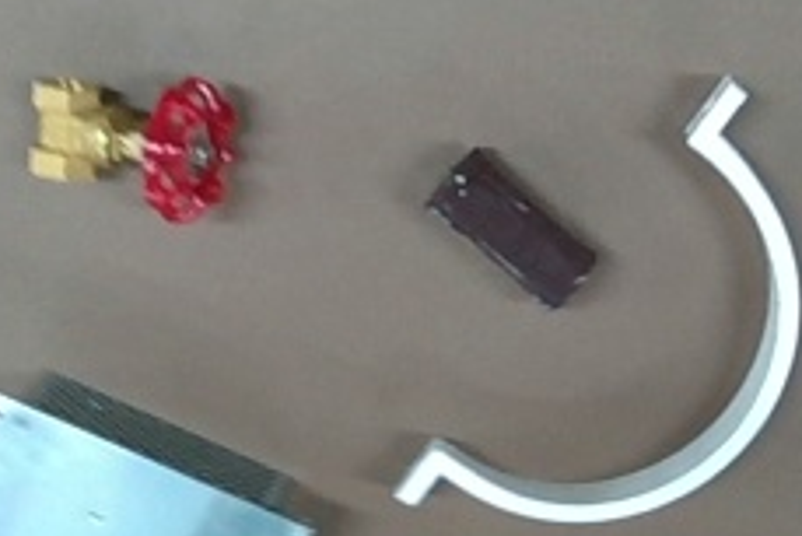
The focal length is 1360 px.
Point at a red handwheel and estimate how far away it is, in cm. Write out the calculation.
Location: (190, 152)
Edge pixels: (189, 78), (189, 218)
Apparent span = 218 - 78 = 140 px
Actual span ≈ 4.9 cm
Depth = focal length · actual span / apparent span = 1360 · 4.9 / 140 = 47.6 cm
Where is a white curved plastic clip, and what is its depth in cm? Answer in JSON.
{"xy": [548, 502], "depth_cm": 52.1}
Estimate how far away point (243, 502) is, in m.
0.514
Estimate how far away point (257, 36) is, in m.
0.502
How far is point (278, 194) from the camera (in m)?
0.518
